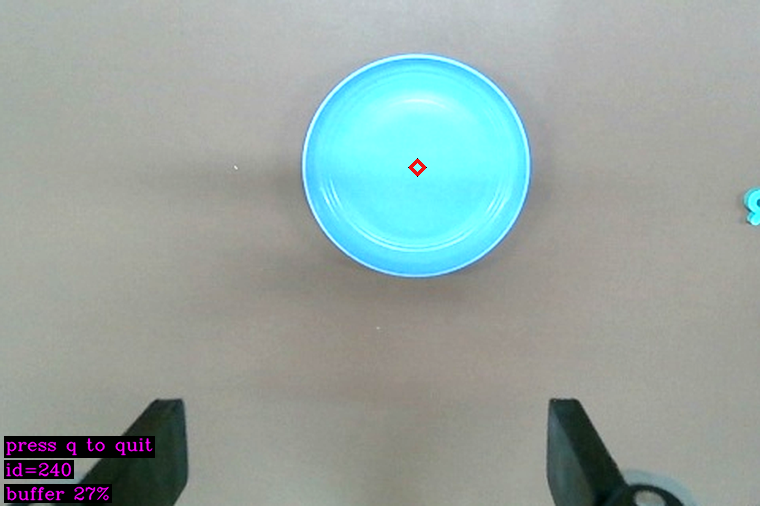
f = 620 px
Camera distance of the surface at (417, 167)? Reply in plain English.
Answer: Roughly 0.554 metres from the viewpoint.
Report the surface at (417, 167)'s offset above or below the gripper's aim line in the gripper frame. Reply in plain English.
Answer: The surface at (417, 167) is 0.040 metres up.
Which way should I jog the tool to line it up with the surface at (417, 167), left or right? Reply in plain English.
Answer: I'd say right.
